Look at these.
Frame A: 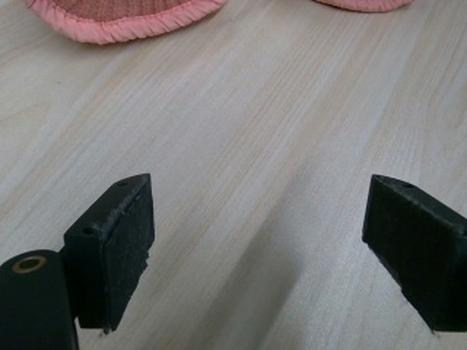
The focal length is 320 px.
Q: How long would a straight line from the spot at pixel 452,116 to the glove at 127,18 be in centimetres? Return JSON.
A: {"result_cm": 17.1}
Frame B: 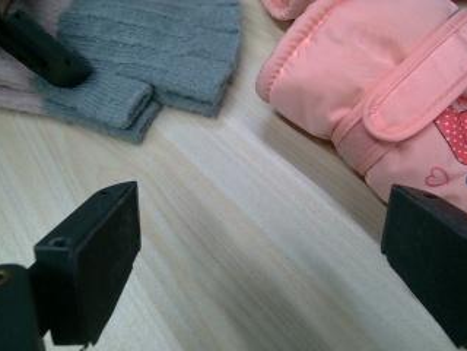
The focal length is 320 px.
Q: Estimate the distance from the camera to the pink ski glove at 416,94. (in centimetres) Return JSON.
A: {"result_cm": 11.3}
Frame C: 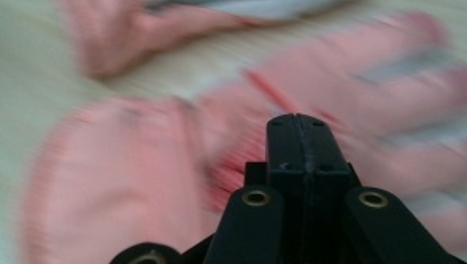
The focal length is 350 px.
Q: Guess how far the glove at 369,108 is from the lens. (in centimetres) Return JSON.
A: {"result_cm": 16.9}
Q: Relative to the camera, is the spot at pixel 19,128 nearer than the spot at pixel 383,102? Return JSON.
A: {"result": false}
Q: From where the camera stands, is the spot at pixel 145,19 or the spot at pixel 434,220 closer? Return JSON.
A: {"result": "spot at pixel 434,220"}
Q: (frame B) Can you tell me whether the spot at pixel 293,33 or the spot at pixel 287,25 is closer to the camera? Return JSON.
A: {"result": "spot at pixel 293,33"}
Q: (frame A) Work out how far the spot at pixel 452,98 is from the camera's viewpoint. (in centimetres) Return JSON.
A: {"result_cm": 17.2}
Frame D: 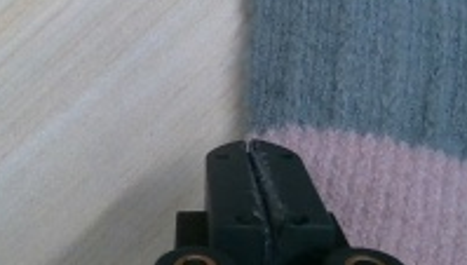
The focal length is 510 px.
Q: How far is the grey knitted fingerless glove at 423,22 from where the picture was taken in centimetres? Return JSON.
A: {"result_cm": 14.7}
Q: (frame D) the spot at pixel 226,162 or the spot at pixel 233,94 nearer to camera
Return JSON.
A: {"result": "spot at pixel 226,162"}
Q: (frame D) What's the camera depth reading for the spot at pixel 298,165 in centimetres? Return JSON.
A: {"result_cm": 9.7}
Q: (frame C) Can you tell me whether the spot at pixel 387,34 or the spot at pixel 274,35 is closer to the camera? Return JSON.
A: {"result": "spot at pixel 387,34"}
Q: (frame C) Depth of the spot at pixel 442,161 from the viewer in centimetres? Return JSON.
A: {"result_cm": 15.7}
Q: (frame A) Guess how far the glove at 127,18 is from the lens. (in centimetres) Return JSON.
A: {"result_cm": 14.4}
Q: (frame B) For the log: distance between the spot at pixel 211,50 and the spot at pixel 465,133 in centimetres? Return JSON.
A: {"result_cm": 13.0}
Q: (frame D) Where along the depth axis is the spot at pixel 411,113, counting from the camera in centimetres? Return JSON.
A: {"result_cm": 13.8}
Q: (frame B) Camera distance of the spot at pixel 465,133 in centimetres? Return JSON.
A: {"result_cm": 11.4}
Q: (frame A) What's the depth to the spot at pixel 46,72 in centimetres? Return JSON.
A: {"result_cm": 14.2}
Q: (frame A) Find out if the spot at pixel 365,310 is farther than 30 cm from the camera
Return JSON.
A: {"result": false}
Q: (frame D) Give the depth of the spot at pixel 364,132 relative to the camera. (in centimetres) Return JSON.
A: {"result_cm": 13.4}
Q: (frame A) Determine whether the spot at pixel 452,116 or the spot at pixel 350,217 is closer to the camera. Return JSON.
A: {"result": "spot at pixel 350,217"}
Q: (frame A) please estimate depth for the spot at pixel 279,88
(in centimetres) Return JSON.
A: {"result_cm": 15.8}
